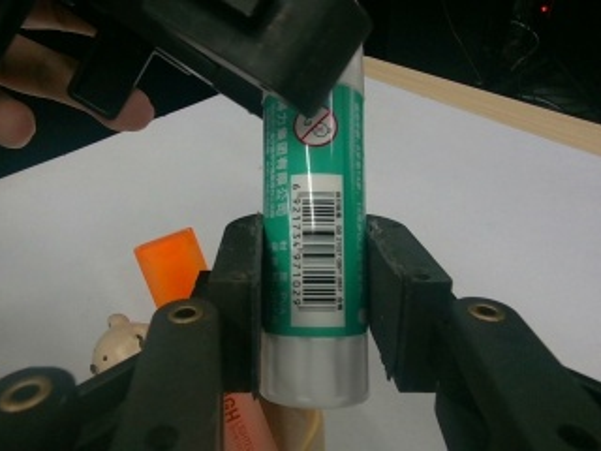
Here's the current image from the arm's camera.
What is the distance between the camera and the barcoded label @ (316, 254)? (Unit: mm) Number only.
87
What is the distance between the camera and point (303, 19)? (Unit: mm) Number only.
74
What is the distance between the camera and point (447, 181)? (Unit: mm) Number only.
358
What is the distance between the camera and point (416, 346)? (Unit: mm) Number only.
75
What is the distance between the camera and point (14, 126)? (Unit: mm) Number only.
126
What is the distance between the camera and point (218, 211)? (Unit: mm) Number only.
351
